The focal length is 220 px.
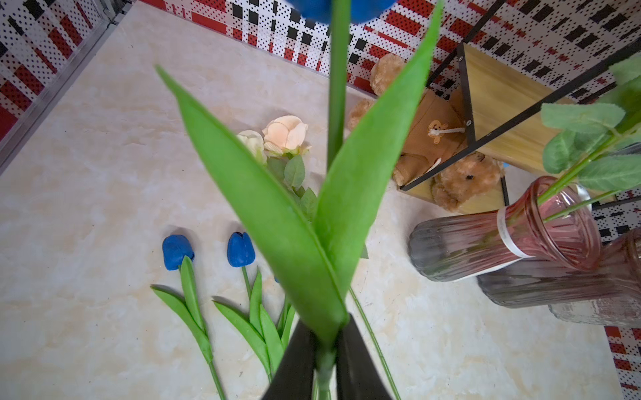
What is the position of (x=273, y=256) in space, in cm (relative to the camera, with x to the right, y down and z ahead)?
(-1.5, 1.7, 6.8)

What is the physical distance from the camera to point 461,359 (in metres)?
0.383

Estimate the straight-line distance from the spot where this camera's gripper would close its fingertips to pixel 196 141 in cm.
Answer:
8.1

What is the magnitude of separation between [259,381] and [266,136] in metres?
0.332

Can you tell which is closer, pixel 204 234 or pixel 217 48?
pixel 204 234

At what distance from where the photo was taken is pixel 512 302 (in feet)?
1.331

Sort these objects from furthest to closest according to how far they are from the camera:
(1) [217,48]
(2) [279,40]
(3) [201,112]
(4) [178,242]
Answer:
(2) [279,40]
(1) [217,48]
(4) [178,242]
(3) [201,112]

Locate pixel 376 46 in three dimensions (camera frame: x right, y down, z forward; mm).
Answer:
(111, -297, 472)

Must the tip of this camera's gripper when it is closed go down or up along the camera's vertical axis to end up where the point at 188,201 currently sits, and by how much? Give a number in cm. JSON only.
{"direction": "up", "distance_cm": 4.5}

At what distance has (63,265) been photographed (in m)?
0.269

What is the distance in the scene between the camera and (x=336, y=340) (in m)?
0.081

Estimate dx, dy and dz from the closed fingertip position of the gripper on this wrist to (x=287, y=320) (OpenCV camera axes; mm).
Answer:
(-51, 111, 219)

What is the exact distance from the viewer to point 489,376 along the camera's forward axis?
389mm

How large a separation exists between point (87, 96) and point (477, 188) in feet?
2.139

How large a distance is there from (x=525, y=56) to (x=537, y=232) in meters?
0.406

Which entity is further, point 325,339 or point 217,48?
point 217,48

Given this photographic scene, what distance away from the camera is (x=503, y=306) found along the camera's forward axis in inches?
17.53

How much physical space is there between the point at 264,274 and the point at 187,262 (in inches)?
4.10

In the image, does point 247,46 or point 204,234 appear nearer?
point 204,234

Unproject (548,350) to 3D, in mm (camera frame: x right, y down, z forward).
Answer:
(446, 284, 445)

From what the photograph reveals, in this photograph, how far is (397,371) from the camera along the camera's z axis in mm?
345

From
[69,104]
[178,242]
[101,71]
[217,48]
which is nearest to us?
[178,242]

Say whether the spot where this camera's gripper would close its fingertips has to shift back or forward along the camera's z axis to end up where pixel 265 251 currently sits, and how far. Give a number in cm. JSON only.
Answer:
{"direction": "back", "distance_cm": 2.7}

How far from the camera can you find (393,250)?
411mm

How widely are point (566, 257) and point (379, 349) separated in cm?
25.6

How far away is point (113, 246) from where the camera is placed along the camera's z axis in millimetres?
290

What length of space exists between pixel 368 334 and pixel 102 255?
0.379 m
